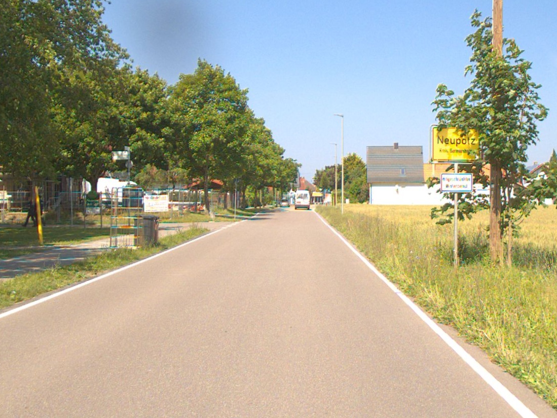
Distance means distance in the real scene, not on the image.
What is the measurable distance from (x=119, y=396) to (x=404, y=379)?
237 cm

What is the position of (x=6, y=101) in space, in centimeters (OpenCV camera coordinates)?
(-1018, -384, 3117)

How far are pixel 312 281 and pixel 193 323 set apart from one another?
18.6 feet

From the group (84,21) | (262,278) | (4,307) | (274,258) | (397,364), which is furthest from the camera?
(84,21)

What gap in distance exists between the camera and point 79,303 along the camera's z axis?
12324 millimetres

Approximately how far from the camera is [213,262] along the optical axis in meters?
20.0

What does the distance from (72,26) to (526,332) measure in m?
31.1

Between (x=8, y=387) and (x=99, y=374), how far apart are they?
2.59 ft

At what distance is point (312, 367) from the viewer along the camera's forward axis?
7.51m

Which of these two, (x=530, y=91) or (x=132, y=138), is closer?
(x=530, y=91)

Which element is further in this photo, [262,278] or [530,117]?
[262,278]

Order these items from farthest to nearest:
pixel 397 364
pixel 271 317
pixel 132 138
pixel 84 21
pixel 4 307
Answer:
pixel 132 138 > pixel 84 21 > pixel 4 307 > pixel 271 317 > pixel 397 364

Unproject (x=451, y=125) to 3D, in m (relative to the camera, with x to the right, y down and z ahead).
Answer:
(3.28, -1.51, 15.37)

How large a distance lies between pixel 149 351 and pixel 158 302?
4.16m

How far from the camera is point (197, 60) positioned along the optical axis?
194ft

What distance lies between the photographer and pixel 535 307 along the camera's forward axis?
9.93 metres

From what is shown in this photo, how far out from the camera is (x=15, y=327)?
9.94 metres

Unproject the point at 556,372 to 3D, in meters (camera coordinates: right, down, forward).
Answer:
(2.37, 1.33, 6.89)

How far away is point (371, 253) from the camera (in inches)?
878

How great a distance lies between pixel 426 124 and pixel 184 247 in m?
12.9

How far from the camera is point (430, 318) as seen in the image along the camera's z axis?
10.7 m

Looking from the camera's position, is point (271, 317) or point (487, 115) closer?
point (271, 317)

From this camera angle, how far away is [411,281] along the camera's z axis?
13.7 m
